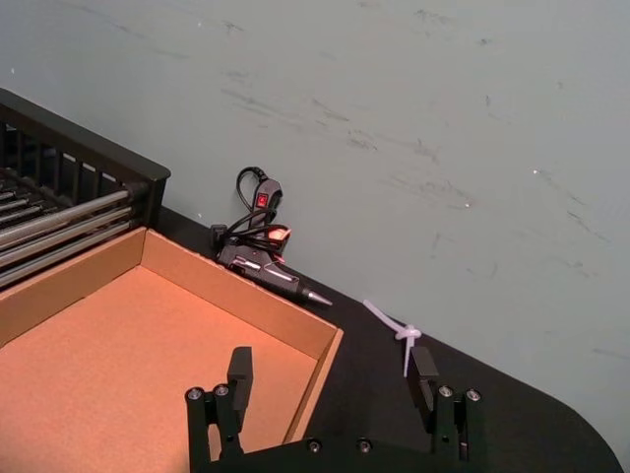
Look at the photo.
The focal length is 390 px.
Prompt: What is the depth value of the spot at pixel 566,274?
Response: 36.5 cm.

Prompt: What's the depth to the spot at pixel 159,362?
Response: 28.1 cm.

Prompt: Please report the distance between the lens and the spot at pixel 192,96.
Response: 41.4 cm.

Prompt: Can you tell how far the spot at pixel 406,65 is from the camera?
Response: 34.1 cm.

Prompt: What's the camera depth reading for the spot at pixel 615,144?
Response: 31.6 cm.

Prompt: Guess how far the spot at pixel 488,151 is from the lens.
Response: 34.6 cm.

Prompt: Say how far the spot at pixel 406,65 is from the spot at pixel 566,274.
Response: 24.6 cm.

Prompt: Tell me how far into the scene the spot at pixel 456,347 sits, measured from the camera.
Response: 42.6 cm.

